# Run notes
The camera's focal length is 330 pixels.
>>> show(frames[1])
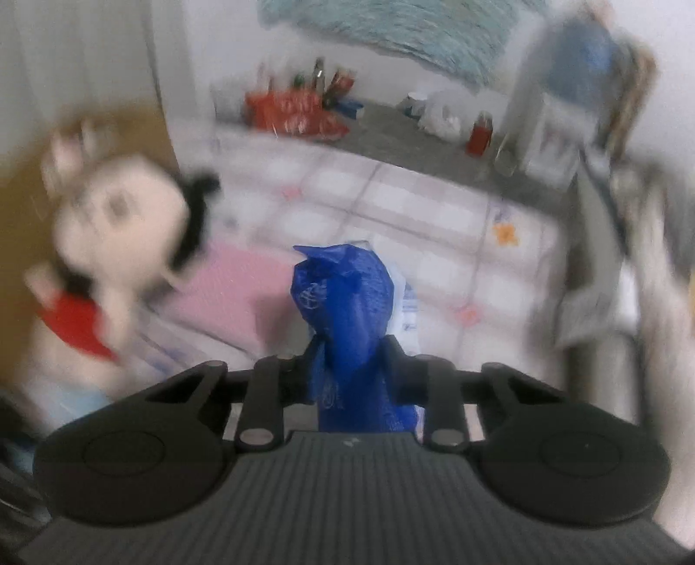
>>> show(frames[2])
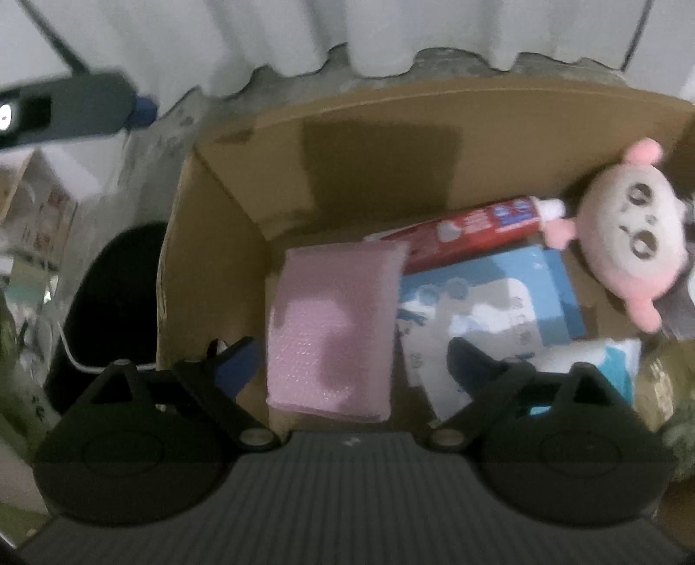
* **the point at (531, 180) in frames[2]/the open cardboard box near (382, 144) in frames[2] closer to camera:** open cardboard box near (382, 144) in frames[2]
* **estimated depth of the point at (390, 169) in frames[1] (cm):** 38.4
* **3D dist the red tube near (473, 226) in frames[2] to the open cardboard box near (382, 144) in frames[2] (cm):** 10.4
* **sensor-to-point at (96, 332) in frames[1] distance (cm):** 19.6
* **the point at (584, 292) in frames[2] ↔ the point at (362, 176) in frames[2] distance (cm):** 21.2
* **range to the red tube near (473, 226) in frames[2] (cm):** 25.3
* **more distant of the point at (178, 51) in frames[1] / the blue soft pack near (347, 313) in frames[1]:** point at (178, 51) in frames[1]
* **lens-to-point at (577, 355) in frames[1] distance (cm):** 25.1
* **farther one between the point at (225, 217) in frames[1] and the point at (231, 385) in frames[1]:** point at (225, 217) in frames[1]
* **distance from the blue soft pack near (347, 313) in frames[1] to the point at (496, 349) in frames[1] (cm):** 19.1
